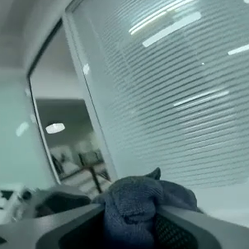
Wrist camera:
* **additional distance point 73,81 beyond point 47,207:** 189cm
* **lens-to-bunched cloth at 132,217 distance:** 7cm
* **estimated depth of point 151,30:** 52cm
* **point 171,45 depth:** 47cm
